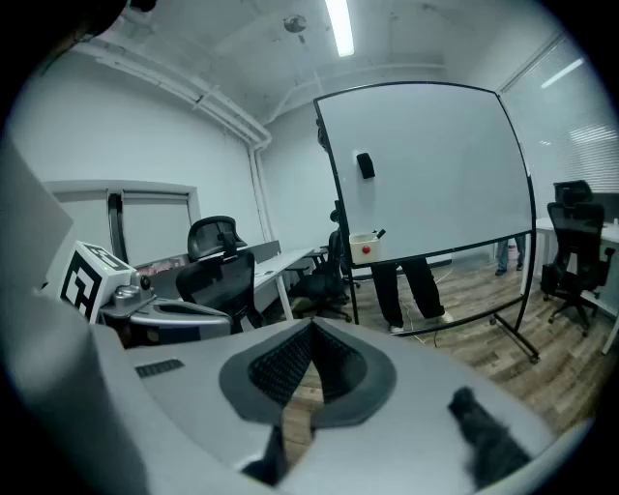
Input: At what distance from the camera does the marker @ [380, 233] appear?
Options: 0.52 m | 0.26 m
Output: 0.52 m
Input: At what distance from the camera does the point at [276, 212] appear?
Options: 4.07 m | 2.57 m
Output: 2.57 m
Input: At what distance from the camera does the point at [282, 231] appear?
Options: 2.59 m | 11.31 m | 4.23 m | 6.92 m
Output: 2.59 m
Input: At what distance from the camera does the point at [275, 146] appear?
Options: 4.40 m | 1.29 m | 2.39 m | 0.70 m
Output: 2.39 m
